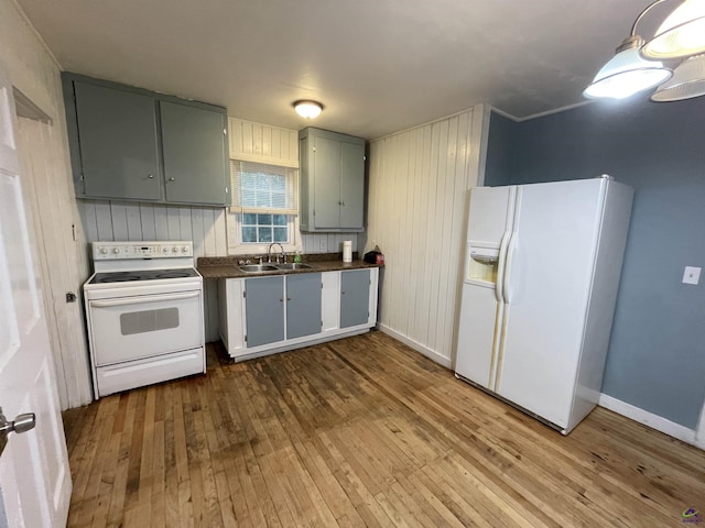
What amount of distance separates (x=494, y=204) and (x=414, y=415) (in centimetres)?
174

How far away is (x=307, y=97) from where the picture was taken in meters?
2.51

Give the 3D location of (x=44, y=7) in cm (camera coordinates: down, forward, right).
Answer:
(-129, 147, -154)

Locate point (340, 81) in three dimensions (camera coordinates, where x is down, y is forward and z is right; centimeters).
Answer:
(-137, 221, -9)

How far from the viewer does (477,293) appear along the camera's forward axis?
2.49 m

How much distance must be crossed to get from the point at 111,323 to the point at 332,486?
196 cm

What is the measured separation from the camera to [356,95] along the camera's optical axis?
2.43 metres

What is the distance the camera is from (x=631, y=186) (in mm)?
2193

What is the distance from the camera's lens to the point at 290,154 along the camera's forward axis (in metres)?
3.47

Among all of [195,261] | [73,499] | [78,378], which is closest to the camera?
[73,499]

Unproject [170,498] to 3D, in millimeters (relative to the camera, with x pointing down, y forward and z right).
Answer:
(1205, 1507, -934)

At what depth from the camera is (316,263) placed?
146 inches

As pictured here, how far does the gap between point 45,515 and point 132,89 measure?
2.74 metres

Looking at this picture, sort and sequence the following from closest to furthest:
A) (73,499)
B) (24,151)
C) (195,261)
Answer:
(73,499), (24,151), (195,261)

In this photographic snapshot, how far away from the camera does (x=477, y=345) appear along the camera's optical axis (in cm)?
252

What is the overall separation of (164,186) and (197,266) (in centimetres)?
87

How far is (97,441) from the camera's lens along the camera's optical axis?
1.86 meters

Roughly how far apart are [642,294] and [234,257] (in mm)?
3665

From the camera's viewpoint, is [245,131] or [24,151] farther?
[245,131]

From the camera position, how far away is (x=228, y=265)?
3.23 meters

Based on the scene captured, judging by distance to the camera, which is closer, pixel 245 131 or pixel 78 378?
pixel 78 378

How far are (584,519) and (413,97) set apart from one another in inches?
114

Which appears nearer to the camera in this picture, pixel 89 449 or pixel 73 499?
pixel 73 499
